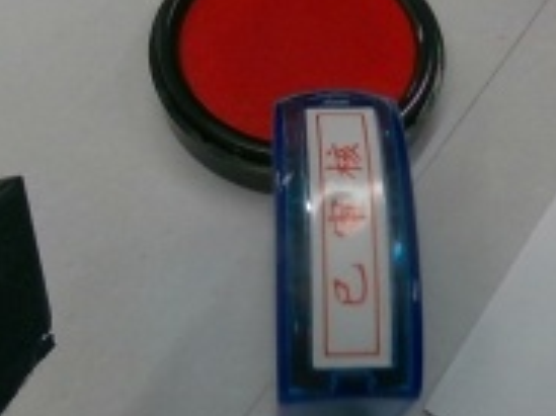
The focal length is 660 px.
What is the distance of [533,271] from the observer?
146 mm

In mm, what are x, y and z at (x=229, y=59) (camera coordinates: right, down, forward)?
(-11, -34, 159)

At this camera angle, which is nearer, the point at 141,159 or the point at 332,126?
the point at 332,126

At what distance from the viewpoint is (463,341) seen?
0.456 ft

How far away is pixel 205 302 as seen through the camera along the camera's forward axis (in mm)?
144

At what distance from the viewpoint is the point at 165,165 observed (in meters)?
0.16

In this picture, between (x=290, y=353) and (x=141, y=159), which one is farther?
(x=141, y=159)

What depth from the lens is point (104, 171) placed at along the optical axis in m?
0.16

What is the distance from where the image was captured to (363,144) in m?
0.09

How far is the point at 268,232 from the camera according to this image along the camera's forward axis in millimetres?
151

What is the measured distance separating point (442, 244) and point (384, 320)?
2.75 inches

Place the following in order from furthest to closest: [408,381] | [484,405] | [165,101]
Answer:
[165,101] → [484,405] → [408,381]

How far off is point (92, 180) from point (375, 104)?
8.2 centimetres

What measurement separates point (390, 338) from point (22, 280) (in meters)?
0.05

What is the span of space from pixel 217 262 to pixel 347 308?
6.7 centimetres

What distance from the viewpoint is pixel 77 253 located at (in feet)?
0.49

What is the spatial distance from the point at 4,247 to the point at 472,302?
9.9 cm

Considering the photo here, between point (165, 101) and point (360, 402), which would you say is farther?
point (165, 101)

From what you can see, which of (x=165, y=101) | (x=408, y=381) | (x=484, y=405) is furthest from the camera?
(x=165, y=101)

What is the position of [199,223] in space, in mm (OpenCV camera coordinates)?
(-18, 4, 152)

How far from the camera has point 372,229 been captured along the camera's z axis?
8.8cm

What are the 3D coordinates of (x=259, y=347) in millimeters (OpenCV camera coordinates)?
(-4, 30, 139)
